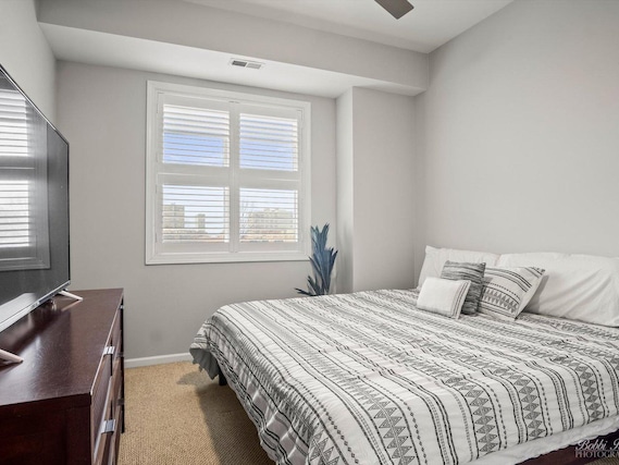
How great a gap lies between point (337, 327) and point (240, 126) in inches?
92.0

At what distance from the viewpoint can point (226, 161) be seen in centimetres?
358

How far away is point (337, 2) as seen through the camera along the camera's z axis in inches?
117

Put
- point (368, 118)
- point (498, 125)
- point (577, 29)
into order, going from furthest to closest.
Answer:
point (368, 118)
point (498, 125)
point (577, 29)

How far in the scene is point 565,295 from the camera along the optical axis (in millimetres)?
2357

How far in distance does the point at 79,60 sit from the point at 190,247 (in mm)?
1786

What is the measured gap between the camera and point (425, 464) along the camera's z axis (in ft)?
3.83

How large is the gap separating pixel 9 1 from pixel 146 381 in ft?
8.39

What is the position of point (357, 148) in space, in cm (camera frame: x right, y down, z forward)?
(47, -83, 374)

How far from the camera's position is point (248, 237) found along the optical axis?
366 cm

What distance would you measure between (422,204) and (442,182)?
336 mm

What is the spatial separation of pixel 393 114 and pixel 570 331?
2609 mm

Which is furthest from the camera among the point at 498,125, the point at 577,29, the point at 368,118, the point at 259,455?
the point at 368,118

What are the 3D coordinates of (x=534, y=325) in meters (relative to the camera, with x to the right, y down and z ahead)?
(1.30, 0.54, 2.22)

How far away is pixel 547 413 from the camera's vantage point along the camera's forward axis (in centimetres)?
146

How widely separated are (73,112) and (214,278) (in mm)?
1819

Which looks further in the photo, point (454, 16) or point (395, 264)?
point (395, 264)

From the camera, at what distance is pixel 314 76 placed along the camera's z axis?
135 inches

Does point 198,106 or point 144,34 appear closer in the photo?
point 144,34

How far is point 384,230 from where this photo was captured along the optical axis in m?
3.88

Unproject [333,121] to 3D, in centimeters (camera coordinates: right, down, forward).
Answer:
(25, -118, 401)

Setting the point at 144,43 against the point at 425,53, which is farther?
the point at 425,53

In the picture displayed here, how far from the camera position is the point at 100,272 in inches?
121
